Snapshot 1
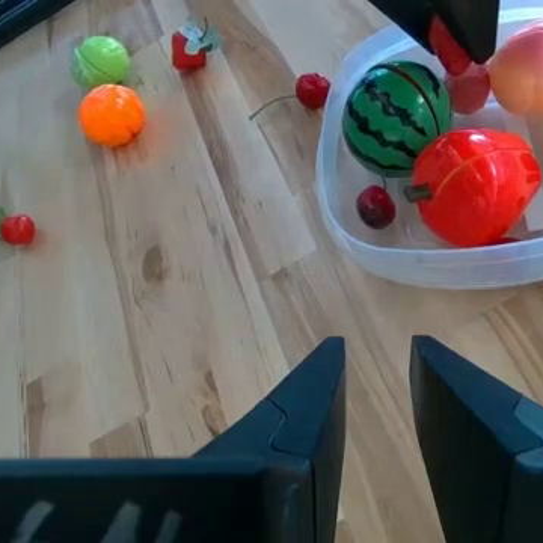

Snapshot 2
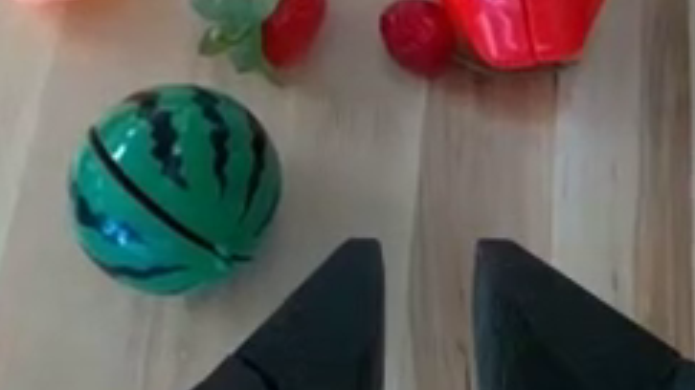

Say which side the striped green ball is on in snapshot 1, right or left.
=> Right.
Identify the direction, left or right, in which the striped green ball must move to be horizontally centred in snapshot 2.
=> Right.
